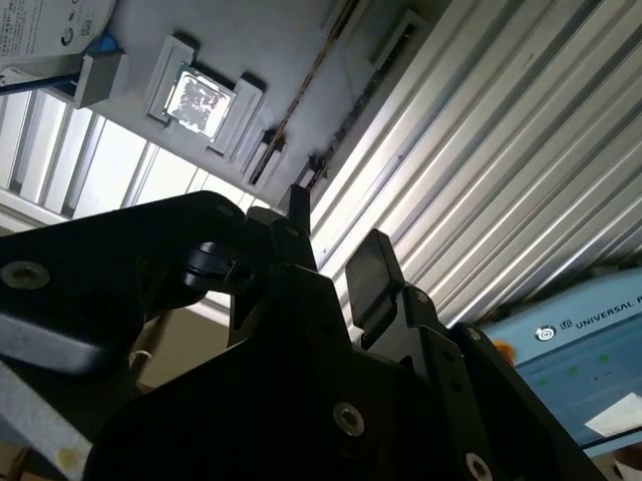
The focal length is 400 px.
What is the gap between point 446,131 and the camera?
0.283 meters

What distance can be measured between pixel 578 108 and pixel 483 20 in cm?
9.5

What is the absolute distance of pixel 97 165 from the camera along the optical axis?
296mm

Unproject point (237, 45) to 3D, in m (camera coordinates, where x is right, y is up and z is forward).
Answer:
(-0.052, 0.122, 0.248)

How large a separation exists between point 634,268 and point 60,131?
17.79 inches

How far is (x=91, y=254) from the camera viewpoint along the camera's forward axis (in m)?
0.075

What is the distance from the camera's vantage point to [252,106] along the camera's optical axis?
10.14 inches

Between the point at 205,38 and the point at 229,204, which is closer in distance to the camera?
the point at 229,204

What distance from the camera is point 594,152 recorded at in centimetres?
29.0

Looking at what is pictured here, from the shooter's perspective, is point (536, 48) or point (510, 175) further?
point (510, 175)

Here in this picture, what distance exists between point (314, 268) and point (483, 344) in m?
0.052

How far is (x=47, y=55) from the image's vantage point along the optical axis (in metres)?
0.199

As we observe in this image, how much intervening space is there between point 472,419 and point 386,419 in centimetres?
1.7

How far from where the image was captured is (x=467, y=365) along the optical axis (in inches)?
4.14

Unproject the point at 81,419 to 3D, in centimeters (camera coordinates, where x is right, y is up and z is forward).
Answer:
(-3.5, -2.6, 5.8)

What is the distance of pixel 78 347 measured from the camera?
0.198 feet

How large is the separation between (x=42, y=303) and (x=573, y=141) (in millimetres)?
331

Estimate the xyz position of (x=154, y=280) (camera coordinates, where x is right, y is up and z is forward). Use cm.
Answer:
(-3.6, -0.9, 8.5)

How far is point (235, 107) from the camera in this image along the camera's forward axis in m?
0.258

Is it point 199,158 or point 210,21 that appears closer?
point 210,21

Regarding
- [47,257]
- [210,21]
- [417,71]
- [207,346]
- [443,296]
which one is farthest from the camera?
[207,346]

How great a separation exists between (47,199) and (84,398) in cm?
31.2

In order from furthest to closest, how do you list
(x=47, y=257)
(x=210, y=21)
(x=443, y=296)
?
(x=443, y=296), (x=210, y=21), (x=47, y=257)
